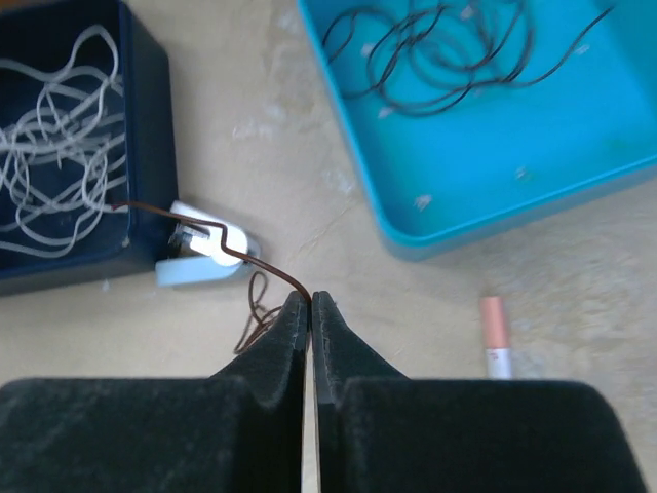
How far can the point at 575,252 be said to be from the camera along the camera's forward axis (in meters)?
0.273

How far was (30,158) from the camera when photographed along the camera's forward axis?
327 millimetres

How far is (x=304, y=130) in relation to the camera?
31.4 centimetres

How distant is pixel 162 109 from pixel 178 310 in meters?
0.143

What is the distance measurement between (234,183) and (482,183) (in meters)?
0.167

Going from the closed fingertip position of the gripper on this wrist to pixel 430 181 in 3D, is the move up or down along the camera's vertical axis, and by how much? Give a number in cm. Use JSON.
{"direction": "up", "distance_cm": 6.0}

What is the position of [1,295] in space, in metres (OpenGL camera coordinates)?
(-0.241, -0.036, -0.317)

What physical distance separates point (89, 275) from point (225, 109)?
0.150 metres

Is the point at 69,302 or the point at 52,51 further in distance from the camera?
the point at 52,51

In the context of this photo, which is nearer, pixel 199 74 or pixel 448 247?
pixel 448 247

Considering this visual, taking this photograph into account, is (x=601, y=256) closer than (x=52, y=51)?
Yes

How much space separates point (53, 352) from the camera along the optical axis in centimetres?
31.0

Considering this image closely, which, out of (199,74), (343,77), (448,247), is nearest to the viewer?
(448,247)

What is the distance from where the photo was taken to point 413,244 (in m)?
0.234

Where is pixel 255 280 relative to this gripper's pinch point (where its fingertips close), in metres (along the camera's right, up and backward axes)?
(-0.043, -0.005, -0.149)

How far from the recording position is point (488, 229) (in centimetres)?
25.0

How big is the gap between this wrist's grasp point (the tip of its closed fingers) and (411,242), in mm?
99

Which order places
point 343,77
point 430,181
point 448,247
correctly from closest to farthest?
point 448,247 < point 430,181 < point 343,77

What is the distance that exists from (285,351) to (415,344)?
198mm

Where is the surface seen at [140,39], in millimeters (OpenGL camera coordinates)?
(-128, 140, -299)

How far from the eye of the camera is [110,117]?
0.331m

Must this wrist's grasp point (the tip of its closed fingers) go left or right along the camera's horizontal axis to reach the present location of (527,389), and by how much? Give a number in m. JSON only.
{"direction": "right", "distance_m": 0.021}

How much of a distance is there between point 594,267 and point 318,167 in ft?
0.599

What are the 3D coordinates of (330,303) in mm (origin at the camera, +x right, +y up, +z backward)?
(0, -16, -129)

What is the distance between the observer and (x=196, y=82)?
0.334 metres

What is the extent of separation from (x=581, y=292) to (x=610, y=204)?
5.7 cm

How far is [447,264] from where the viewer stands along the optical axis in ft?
0.927
